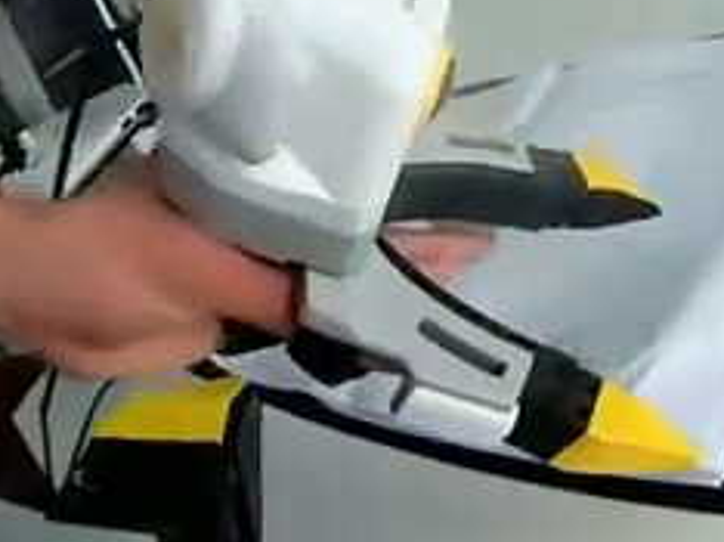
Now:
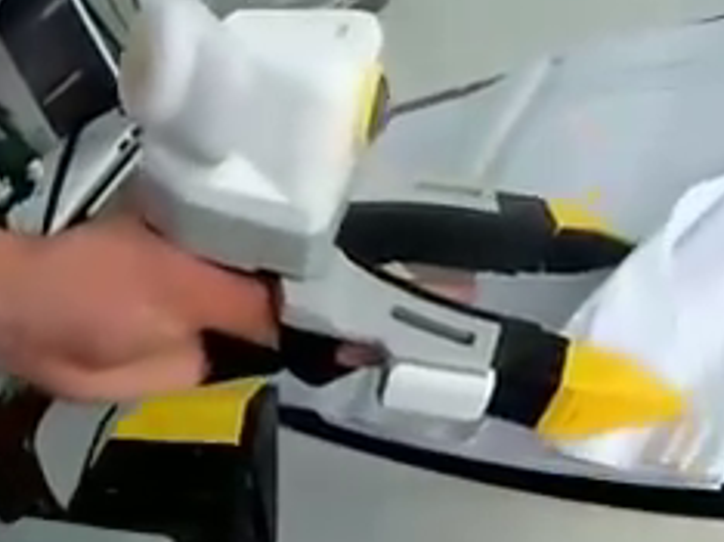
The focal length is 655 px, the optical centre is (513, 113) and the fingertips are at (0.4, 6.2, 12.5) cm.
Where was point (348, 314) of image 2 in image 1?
[372, 322]
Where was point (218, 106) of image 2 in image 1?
[264, 83]
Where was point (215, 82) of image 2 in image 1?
[261, 54]
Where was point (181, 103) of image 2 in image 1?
[224, 80]
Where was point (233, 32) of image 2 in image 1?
out of view
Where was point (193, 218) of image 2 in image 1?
[222, 203]
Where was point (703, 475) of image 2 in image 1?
[705, 472]
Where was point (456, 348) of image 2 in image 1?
[484, 379]
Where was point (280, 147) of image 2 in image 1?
[332, 131]
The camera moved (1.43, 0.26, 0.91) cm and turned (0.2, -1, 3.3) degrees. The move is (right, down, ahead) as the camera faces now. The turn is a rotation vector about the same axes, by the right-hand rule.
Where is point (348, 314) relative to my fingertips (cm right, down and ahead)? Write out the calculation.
In image 1: (372, 322)
Lens distortion: too large to triangulate
Depth by eye ≈ 17.8 cm
Right of the camera ≈ -4.7 cm
Down from the camera ≈ 5.8 cm
From the fingertips = (right, down, depth) - fingertips = (-4.7, 5.8, 17.8) - (0.4, 6.2, 12.5) = (-5.1, -0.4, 5.3) cm
Between the fingers? no
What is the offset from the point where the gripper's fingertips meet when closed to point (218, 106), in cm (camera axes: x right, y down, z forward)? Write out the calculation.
In image 1: (264, 83)
Lens distortion: too large to triangulate
Depth by eye ≈ 15.9 cm
Right of the camera ≈ -7.7 cm
Down from the camera ≈ -0.2 cm
From the fingertips = (right, down, depth) - fingertips = (-7.7, -0.2, 15.9) - (0.4, 6.2, 12.5) = (-8.1, -6.4, 3.4) cm
Between the fingers? no
